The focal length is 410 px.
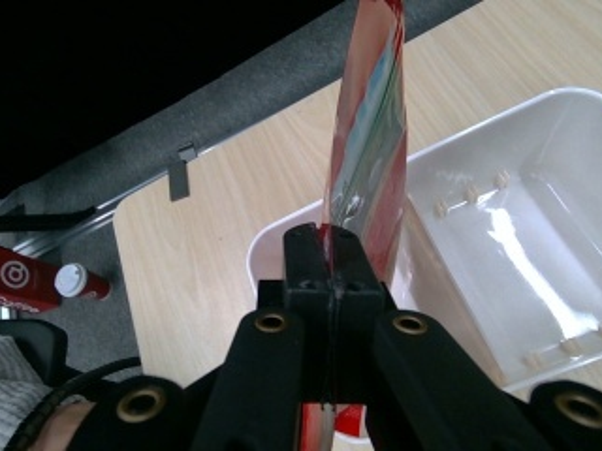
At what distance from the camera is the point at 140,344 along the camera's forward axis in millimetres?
374

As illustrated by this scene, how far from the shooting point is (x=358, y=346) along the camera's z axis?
8.0 cm

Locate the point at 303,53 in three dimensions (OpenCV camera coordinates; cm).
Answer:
(0.6, -50.2, 119.4)

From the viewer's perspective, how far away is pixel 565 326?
0.288 m

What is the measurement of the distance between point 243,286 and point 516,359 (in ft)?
0.709

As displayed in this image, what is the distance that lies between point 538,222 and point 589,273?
1.84 inches

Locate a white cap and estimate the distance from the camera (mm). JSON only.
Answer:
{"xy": [81, 282], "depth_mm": 1067}

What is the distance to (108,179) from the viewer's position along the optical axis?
1286 mm

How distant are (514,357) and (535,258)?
0.242 ft

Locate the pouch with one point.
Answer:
(367, 160)

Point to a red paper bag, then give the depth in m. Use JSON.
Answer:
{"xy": [0, 277], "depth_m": 1.057}

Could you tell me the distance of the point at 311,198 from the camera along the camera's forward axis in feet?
1.239

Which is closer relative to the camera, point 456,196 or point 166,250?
point 456,196

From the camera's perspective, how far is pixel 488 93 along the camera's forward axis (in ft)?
1.198

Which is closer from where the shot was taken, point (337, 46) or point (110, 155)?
point (337, 46)

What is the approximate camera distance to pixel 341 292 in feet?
0.255

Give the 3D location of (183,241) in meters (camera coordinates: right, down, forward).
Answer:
(-0.117, 0.016, 0.399)

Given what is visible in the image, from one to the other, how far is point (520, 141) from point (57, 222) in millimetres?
1331

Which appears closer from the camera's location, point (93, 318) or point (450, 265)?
point (450, 265)

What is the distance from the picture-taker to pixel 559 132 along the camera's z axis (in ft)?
0.927
